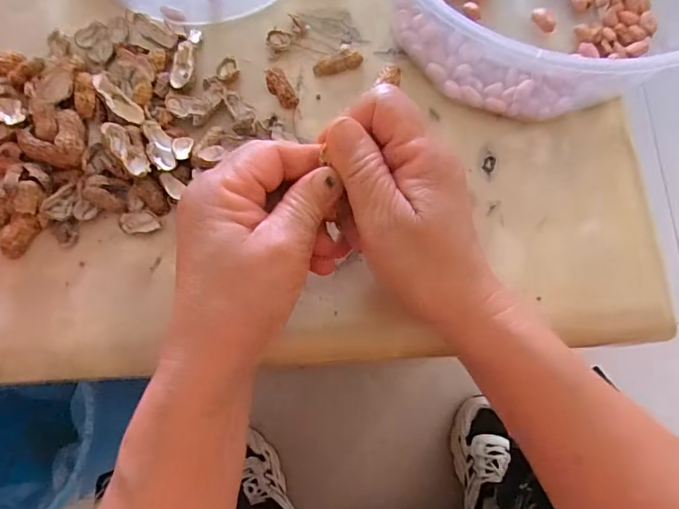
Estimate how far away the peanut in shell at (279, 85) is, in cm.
29.8
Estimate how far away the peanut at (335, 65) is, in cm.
30.6
